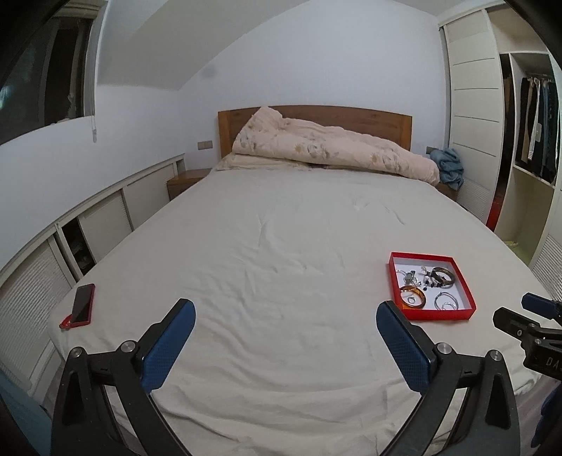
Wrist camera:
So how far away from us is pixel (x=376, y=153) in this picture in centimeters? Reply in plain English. It's roughly 136.6 centimeters from the lens.
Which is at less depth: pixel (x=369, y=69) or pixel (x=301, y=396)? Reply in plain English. It's pixel (x=301, y=396).
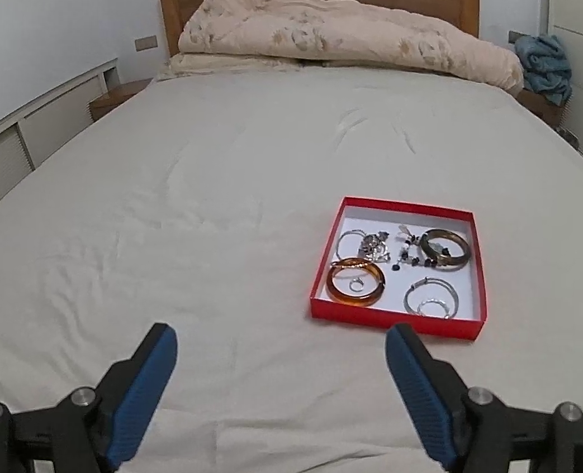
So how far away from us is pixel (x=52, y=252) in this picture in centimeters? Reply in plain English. It's roughly 50.5 centimeters from the lens.
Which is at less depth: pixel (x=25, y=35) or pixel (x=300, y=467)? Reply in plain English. It's pixel (x=300, y=467).
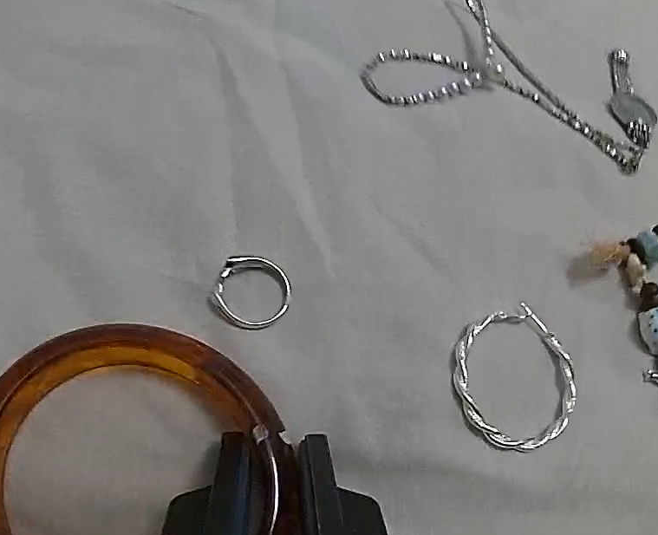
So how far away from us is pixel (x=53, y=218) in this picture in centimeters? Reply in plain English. It's roughly 13.1 centimeters from the lens.
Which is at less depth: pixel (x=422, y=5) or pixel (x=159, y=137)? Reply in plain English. It's pixel (x=159, y=137).
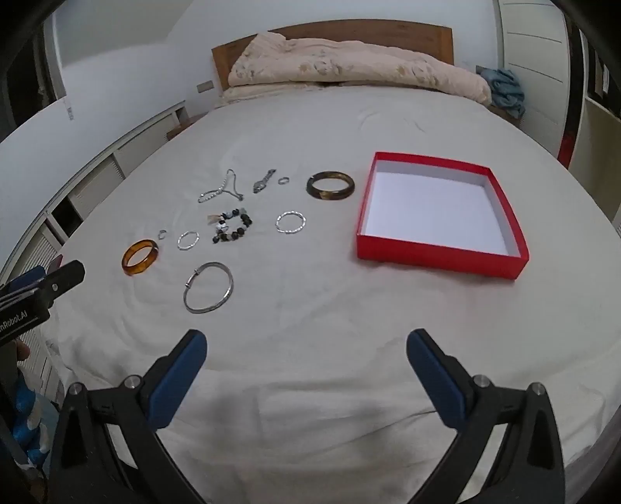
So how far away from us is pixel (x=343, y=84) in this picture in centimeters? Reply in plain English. It's roughly 107.3 centimeters from the lens.
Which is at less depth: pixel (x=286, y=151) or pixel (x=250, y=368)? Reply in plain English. It's pixel (x=250, y=368).
